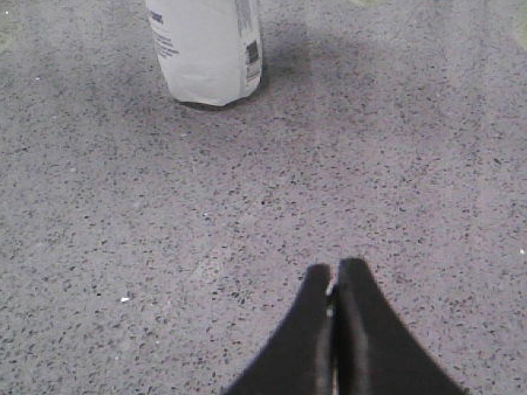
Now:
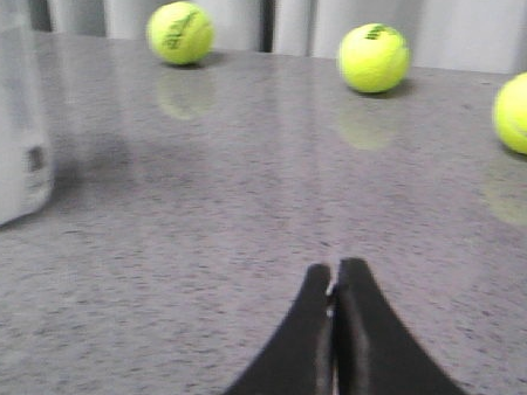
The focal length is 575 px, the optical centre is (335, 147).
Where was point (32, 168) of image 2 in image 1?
[250, 61]
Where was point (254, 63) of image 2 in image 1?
out of view
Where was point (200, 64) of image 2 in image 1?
out of view
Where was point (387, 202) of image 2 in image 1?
out of view
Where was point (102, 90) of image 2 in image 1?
out of view
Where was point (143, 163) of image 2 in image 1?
[332, 58]
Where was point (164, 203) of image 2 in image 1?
[352, 101]
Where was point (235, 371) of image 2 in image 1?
[415, 263]
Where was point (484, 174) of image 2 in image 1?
out of view
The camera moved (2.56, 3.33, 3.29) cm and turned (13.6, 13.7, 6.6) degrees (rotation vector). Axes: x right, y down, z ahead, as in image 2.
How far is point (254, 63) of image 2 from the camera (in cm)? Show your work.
Match in image 1: out of view, so can't triangulate
Depth: about 63.4 cm
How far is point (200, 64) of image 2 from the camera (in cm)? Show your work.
Match in image 1: out of view, so can't triangulate
Depth: about 62.7 cm
